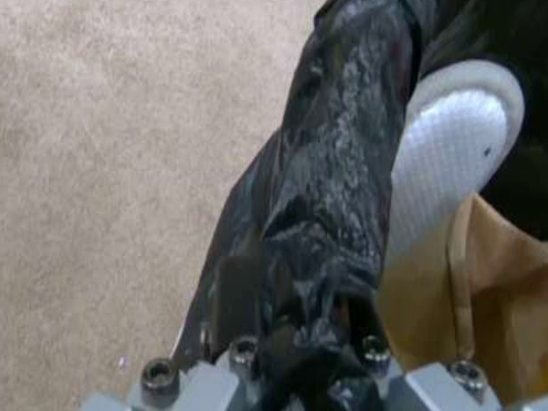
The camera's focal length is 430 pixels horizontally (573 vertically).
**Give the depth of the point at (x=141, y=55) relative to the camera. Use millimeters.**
654 mm

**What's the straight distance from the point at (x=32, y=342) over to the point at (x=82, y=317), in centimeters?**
5.2 cm

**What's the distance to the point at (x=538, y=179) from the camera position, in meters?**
0.209 m

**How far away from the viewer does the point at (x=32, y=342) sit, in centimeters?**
40.8 cm

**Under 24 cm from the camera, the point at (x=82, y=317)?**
Nope

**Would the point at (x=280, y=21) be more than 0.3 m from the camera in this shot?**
Yep

